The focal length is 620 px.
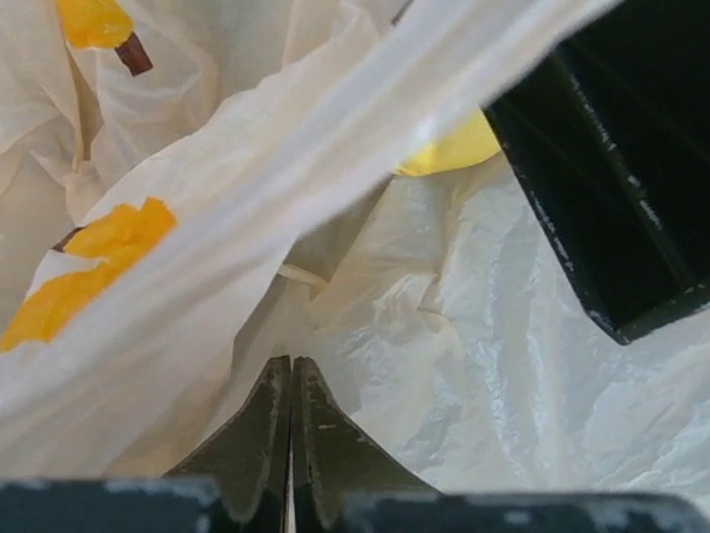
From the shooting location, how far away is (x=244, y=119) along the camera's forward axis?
127mm

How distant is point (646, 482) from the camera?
205 millimetres

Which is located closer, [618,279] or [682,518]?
[682,518]

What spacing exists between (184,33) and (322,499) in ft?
0.40

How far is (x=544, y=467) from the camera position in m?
0.20

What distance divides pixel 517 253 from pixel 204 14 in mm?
107

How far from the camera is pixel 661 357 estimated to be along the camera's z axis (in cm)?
20.4

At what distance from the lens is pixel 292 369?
0.14 meters

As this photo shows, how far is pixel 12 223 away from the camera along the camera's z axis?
13.8cm

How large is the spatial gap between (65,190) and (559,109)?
0.11m

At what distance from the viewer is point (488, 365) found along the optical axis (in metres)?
0.19

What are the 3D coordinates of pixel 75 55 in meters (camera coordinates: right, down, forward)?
(-0.068, -0.051, 0.145)

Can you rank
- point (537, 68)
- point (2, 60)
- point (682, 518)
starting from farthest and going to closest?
point (2, 60), point (537, 68), point (682, 518)

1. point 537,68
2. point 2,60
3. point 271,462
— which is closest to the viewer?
point 271,462

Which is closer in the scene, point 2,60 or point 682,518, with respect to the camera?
point 682,518

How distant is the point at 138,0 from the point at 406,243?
9.2 cm

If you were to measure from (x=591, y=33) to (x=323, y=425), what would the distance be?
0.07 metres

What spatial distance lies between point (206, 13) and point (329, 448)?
0.11m

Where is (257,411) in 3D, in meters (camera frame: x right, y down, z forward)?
(-0.017, 0.025, 0.105)

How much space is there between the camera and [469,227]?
179 millimetres

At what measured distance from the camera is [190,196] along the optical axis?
0.12m

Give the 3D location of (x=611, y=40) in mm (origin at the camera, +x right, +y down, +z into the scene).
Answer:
(36, -32, 92)

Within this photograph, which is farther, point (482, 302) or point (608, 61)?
point (482, 302)
